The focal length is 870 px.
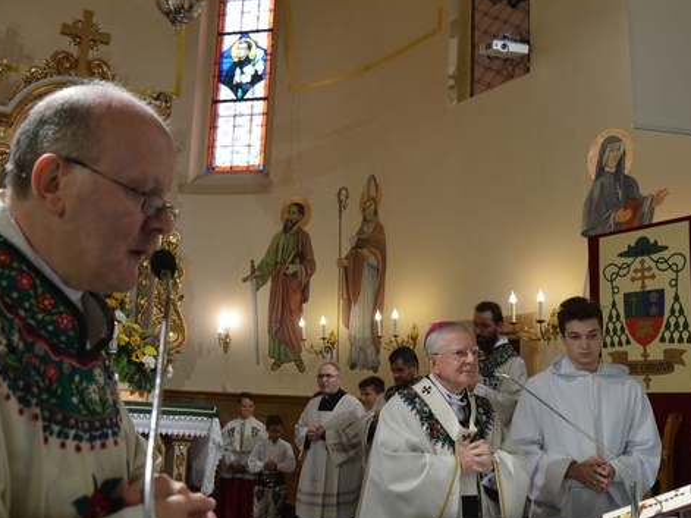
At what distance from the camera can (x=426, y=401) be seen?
13.7 feet

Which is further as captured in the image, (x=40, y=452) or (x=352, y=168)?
(x=352, y=168)

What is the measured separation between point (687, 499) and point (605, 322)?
4.10 meters

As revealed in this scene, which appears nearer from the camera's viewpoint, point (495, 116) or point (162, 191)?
point (162, 191)

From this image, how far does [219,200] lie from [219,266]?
0.98 metres

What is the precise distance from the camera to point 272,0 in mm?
13222

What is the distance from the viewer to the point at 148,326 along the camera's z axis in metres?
11.0

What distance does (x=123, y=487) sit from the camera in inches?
64.1

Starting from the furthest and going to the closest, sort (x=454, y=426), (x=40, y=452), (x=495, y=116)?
(x=495, y=116) → (x=454, y=426) → (x=40, y=452)

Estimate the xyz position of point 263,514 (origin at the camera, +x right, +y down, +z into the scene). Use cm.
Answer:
(-91, 281, 953)

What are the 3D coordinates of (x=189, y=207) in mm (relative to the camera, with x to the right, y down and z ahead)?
(-2244, -741, 12407)

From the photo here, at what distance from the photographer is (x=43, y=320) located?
1554mm

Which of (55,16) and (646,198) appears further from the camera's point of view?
(55,16)

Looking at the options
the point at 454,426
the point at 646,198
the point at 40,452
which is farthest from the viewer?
the point at 646,198

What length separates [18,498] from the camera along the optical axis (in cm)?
144

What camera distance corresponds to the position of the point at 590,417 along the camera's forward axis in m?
4.65

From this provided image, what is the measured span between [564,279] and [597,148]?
1.19 m

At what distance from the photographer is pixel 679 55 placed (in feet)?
13.6

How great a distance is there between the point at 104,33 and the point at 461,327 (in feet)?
28.9

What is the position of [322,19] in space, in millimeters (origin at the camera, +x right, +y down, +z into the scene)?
(-335, -3371, 12223)

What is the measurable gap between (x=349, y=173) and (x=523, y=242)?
3.32 meters

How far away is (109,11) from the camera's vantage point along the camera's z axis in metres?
12.7

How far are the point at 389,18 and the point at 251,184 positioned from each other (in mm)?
2995
